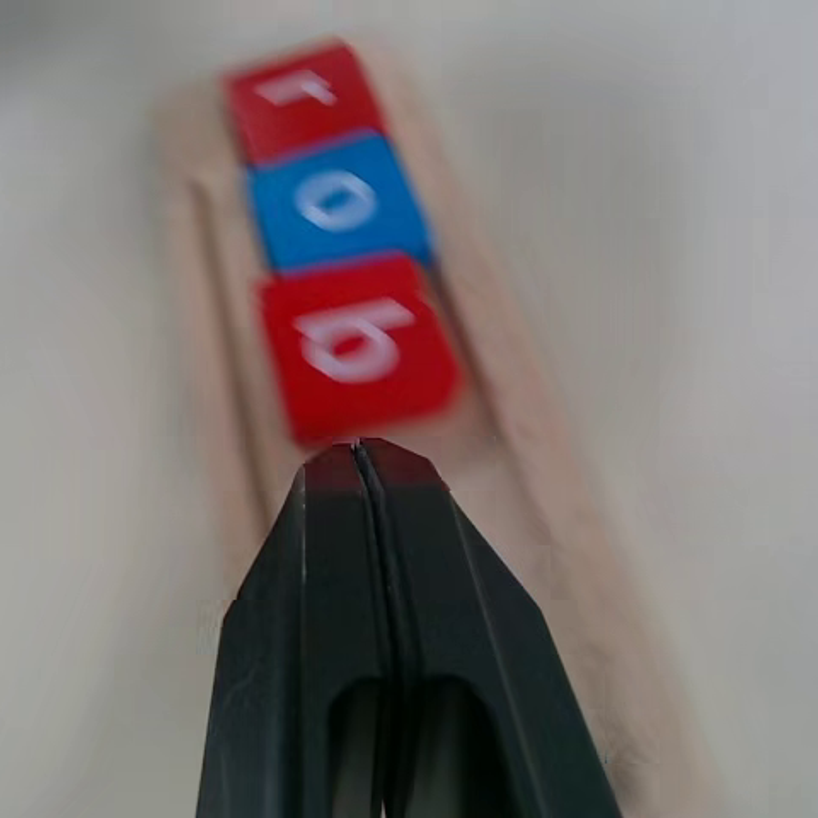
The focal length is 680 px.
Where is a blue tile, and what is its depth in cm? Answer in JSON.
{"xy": [338, 203], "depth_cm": 13.1}
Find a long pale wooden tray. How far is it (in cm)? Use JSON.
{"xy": [500, 450], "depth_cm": 11.3}
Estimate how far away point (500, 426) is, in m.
0.115
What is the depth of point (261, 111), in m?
0.145
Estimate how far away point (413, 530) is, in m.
0.069
